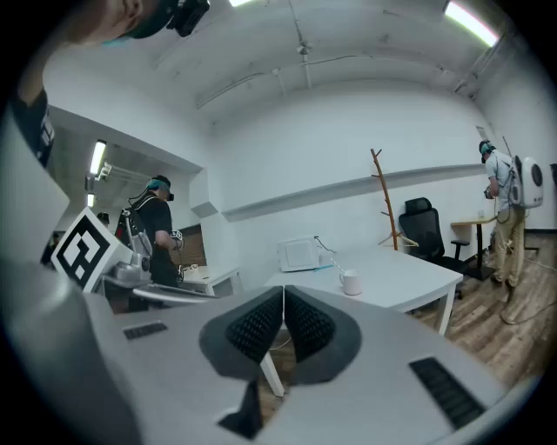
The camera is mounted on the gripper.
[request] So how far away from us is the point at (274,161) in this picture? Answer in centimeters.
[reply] Close to 155.6 centimeters.
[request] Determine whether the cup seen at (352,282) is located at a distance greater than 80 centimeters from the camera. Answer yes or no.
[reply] No
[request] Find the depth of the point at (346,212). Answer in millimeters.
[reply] It's about 1435 millimeters away.
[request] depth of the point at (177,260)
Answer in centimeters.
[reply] 224.2 centimeters, roughly.
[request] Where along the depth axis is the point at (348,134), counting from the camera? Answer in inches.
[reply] About 51.7 inches.
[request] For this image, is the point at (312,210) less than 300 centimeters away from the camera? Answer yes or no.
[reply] Yes
